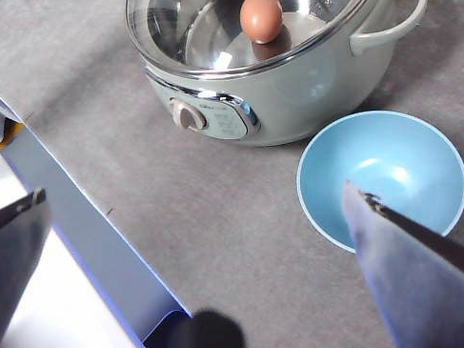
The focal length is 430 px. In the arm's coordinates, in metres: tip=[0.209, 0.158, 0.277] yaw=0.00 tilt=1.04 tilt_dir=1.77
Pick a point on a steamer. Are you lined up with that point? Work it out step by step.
Steamer: pixel (270, 94)
Going straight down, the gripper lands at: (308, 344)
Error right in the image ≈ 0.007 m (measured in the arm's xy plane; from this camera angle, the point appears left of the landing spot)
Error up in the image ≈ 0.161 m
Image right, in the arm's axes = (cos(yaw), sin(yaw)) = (cos(0.00), sin(0.00)) = (1.000, 0.000)
Image up, in the arm's axes = (-sin(yaw), cos(yaw)) = (0.000, 1.000)
Move = error right × image right + error up × image up = 0.007 × (1.000, 0.000) + 0.161 × (0.000, 1.000) = (0.007, 0.161) m
Goal = tip + move = (0.209, 0.158) + (0.007, 0.161) = (0.216, 0.319) m
Distance to move = √(0.007² + 0.161²) = 0.161 m
Lined up (within 0.02 m)? 0.161 ≥ 0.02, so no
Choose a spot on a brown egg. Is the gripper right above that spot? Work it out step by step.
Brown egg: pixel (260, 17)
Going straight down, the gripper lands at: (308, 344)
Error right in the image ≈ 0.005 m (measured in the arm's xy plane; from this camera angle, the point appears left of the landing spot)
Error up in the image ≈ 0.267 m
Image right, in the arm's axes = (cos(yaw), sin(yaw)) = (cos(0.00), sin(0.00)) = (1.000, 0.000)
Image up, in the arm's axes = (-sin(yaw), cos(yaw)) = (0.000, 1.000)
Move = error right × image right + error up × image up = 0.005 × (1.000, 0.000) + 0.267 × (0.000, 1.000) = (0.005, 0.267) m
Goal = tip + move = (0.209, 0.158) + (0.005, 0.267) = (0.214, 0.425) m
Distance to move = √(0.005² + 0.267²) = 0.267 m
Lined up (within 0.02 m)? 0.267 ≥ 0.02, so no
